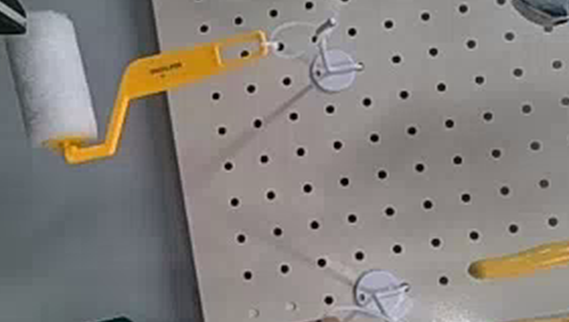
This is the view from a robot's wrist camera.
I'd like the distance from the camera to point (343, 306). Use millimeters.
331 mm
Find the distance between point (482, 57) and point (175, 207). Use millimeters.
274 mm
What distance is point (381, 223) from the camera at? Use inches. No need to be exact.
13 in
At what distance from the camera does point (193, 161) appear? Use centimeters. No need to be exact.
35 cm
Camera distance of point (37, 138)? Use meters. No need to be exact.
0.25 m
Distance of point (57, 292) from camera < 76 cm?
yes
